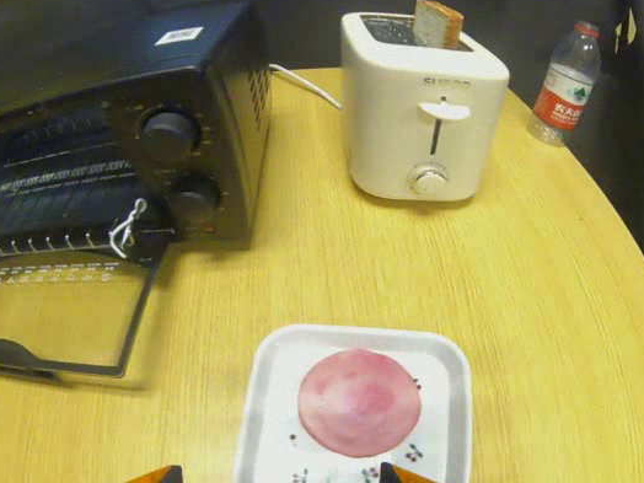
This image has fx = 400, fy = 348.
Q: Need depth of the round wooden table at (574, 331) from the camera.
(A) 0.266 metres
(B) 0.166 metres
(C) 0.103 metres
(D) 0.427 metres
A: (A) 0.266 metres
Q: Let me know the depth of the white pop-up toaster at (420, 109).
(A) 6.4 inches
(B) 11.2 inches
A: (B) 11.2 inches
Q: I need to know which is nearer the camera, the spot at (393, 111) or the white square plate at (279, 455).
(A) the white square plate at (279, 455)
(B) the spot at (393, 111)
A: (A) the white square plate at (279, 455)
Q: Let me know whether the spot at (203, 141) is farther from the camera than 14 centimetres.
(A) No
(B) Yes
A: (B) Yes
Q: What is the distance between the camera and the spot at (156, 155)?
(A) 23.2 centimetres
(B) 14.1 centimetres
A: (A) 23.2 centimetres
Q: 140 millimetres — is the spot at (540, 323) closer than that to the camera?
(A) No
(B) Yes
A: (A) No
